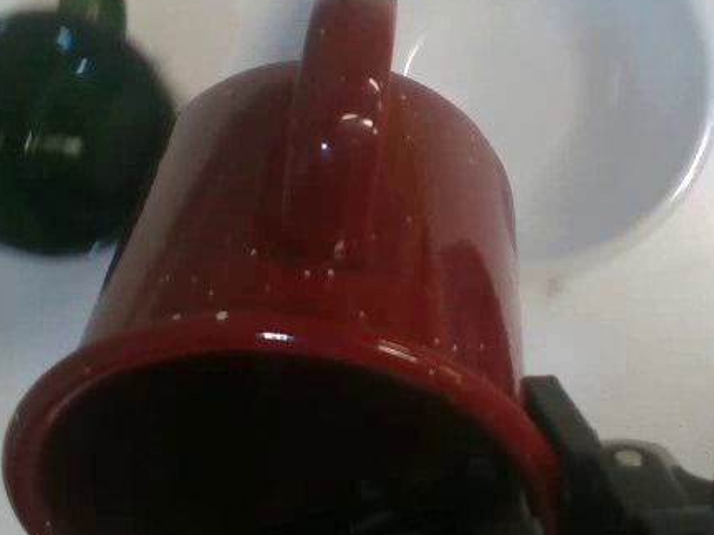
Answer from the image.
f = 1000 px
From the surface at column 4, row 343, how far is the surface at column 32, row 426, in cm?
About 28.4 centimeters
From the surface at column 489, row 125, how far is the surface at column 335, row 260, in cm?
About 26.0 centimeters
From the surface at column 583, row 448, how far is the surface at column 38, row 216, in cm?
About 25.1 centimeters
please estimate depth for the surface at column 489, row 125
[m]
About 0.393 meters
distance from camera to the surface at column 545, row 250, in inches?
About 15.9 inches
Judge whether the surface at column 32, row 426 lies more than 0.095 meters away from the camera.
Yes
